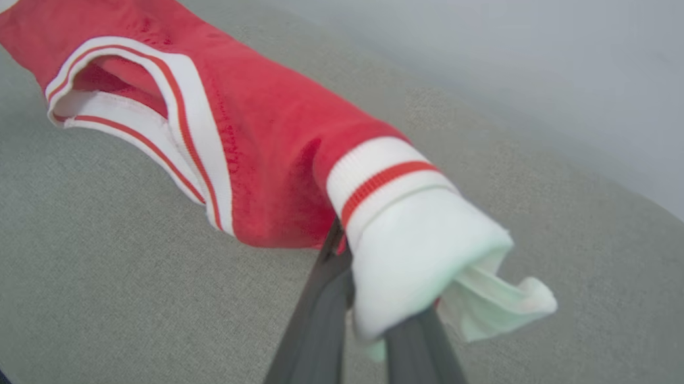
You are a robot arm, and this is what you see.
What's the 3D distance the spot at (243, 93) to the spot at (217, 117), in millimeters? Number only. -> 14
Find out if the spot at (217, 117) is farther than 72 mm from the camera
Yes or no? -> yes
distance from camera to the spot at (243, 93), in millimeters? Number only. -> 122
Compute the depth of the spot at (117, 18) in camera coordinates. Use millimeters. Number only. -> 171
At what distance from the camera does the spot at (625, 73) appear, in millimeters? Number only. -> 413
How far is the spot at (602, 212) from where the picture was taken, in millimeters? Number only. -> 341
